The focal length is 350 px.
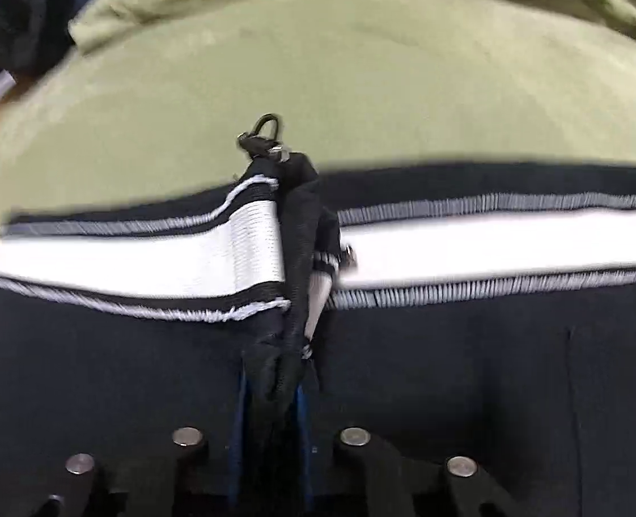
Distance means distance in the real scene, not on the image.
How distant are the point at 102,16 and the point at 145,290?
2.395 feet

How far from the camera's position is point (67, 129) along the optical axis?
0.335 metres

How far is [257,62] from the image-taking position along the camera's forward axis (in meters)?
0.296

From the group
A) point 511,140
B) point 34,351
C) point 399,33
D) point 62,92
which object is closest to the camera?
point 34,351

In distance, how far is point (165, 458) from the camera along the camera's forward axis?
0.065m

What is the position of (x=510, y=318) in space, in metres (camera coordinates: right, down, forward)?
(0.078, 0.022, 0.124)

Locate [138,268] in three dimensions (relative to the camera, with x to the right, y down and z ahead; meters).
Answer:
(-0.088, 0.004, 0.156)

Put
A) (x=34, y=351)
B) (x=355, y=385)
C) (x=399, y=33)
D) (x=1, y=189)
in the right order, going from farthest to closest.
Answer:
(x=1, y=189)
(x=399, y=33)
(x=34, y=351)
(x=355, y=385)

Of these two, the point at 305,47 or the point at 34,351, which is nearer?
the point at 34,351

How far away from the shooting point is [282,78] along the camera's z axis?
10.49 inches

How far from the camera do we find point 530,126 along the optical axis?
197 millimetres

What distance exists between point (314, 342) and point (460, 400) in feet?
0.202

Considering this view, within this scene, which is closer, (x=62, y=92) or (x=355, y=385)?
(x=355, y=385)

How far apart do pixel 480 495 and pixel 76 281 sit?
0.202 metres

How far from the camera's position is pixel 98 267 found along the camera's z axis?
6.32 inches

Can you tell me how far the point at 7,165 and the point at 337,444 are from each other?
568 mm

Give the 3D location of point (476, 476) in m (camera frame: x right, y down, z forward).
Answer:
(0.039, 0.049, 0.063)

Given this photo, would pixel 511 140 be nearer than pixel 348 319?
No

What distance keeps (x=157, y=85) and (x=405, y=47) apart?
0.848 ft

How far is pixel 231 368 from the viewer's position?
0.416ft

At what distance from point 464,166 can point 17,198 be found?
1.393ft

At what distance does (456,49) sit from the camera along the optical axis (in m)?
0.257

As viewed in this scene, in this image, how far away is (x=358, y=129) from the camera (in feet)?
0.701
